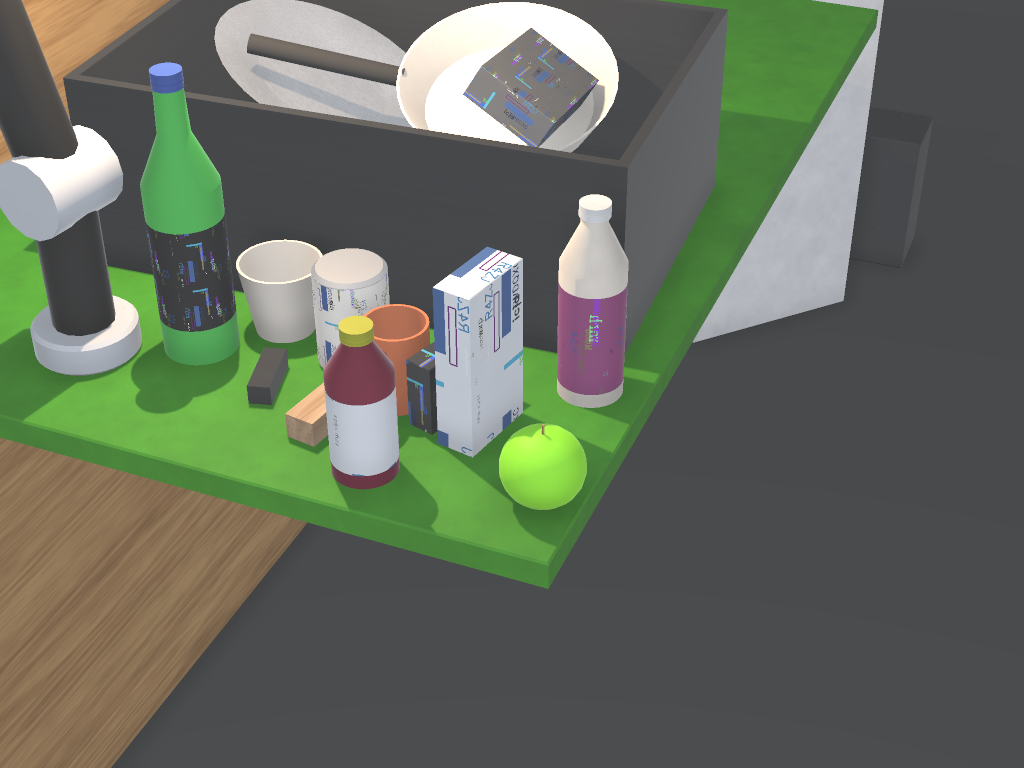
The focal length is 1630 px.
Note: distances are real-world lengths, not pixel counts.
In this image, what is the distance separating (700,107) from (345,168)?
410mm

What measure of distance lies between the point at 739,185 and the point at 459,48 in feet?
1.23

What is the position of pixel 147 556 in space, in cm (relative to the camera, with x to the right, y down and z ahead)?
(-53.7, 25.4, 239.6)

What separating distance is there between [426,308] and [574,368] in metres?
0.20

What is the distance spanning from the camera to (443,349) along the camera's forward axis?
145.1 cm

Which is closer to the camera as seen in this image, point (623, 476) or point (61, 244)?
point (61, 244)

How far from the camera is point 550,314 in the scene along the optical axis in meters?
1.62

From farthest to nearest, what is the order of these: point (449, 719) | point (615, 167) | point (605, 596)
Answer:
point (605, 596), point (449, 719), point (615, 167)

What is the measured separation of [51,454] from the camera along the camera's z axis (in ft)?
6.92

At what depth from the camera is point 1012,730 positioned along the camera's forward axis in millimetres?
2489

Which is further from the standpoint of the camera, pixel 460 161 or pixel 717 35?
pixel 717 35

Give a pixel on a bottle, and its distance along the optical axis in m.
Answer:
(361, 408), 1.412 m

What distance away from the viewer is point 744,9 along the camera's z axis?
2377 mm

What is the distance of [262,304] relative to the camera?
1.63m

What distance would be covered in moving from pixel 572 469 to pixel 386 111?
2.070ft

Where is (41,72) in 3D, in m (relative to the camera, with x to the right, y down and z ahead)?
(-0.429, -0.284, 1.485)

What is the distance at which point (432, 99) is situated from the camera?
1.80 m

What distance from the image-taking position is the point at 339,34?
1923mm
